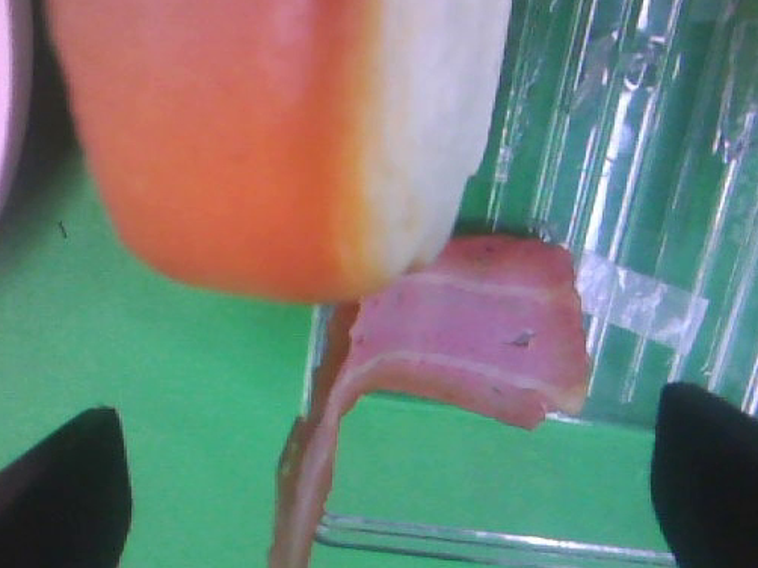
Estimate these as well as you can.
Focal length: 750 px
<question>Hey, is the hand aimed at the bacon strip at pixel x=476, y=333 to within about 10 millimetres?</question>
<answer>no</answer>
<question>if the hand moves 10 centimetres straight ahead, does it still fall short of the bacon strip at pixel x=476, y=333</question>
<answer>no</answer>
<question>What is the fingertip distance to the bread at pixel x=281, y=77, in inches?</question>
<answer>about 3.4 inches</answer>
